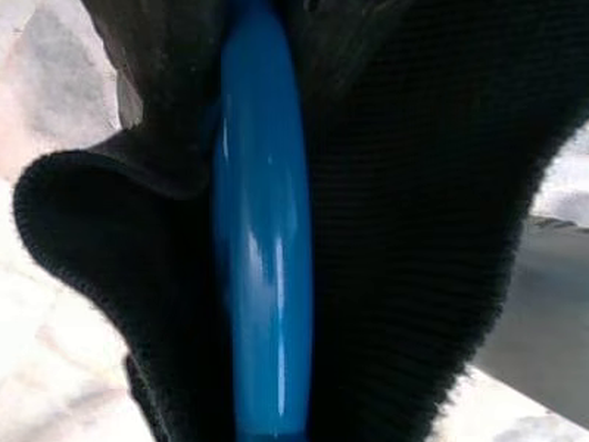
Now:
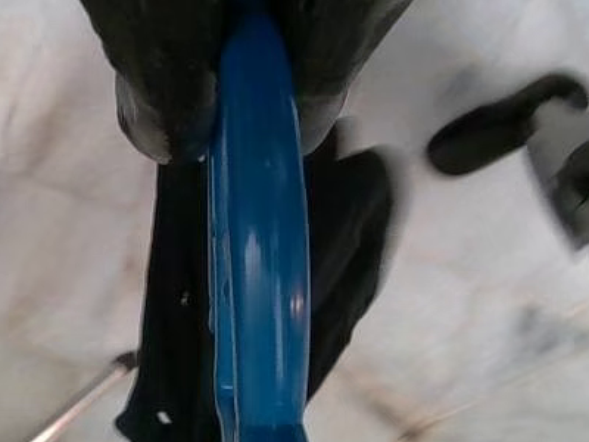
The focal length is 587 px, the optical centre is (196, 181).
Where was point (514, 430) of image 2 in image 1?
hidden
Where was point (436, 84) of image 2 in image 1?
hidden
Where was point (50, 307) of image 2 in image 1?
out of view
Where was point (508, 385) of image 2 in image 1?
hidden
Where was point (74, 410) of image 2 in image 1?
out of view
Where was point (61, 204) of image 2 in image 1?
out of view
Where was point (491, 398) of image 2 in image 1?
hidden
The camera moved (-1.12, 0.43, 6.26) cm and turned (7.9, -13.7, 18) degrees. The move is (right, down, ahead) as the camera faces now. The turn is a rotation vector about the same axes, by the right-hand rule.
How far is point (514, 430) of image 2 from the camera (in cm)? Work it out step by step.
Match in image 1: hidden, so can't triangulate
Depth by eye ≈ 84.0 cm
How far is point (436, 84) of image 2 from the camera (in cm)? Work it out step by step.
Match in image 1: hidden, so can't triangulate
Depth by eye ≈ 71.6 cm
